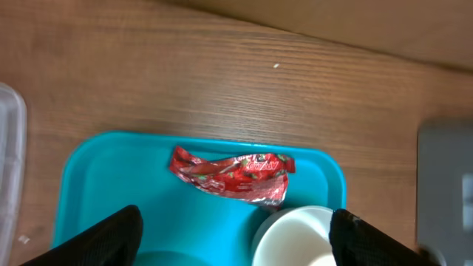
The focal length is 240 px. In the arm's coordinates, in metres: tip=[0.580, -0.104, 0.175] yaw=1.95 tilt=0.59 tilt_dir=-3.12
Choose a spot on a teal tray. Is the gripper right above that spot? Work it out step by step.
Teal tray: pixel (201, 225)
Where the gripper would land: (202, 181)
Error right in the image ≈ 0.004 m
Error up in the image ≈ -0.052 m
Image right, in the arm's axes = (cos(yaw), sin(yaw)) = (cos(1.95), sin(1.95)) = (-0.370, 0.929)
Image up, in the arm's axes = (-sin(yaw), cos(yaw)) = (-0.929, -0.370)
Move = error right × image right + error up × image up = 0.004 × (-0.370, 0.929) + (-0.052) × (-0.929, -0.370) = (0.047, 0.023) m
Goal = tip + move = (0.580, -0.104) + (0.047, 0.023) = (0.627, -0.081) m
Distance to move = √(0.047² + 0.023²) = 0.052 m
Lined up (within 0.02 m)? 0.052 ≥ 0.02, so no
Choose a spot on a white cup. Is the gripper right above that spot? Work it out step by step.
White cup: pixel (291, 243)
Where the gripper would land: (202, 181)
Error right in the image ≈ 0.082 m
Error up in the image ≈ -0.055 m
Image right, in the arm's axes = (cos(yaw), sin(yaw)) = (cos(1.95), sin(1.95)) = (-0.370, 0.929)
Image up, in the arm's axes = (-sin(yaw), cos(yaw)) = (-0.929, -0.370)
Move = error right × image right + error up × image up = 0.082 × (-0.370, 0.929) + (-0.055) × (-0.929, -0.370) = (0.021, 0.097) m
Goal = tip + move = (0.580, -0.104) + (0.021, 0.097) = (0.601, -0.007) m
Distance to move = √(0.021² + 0.097²) = 0.099 m
Lined up (within 0.02 m)? 0.099 ≥ 0.02, so no
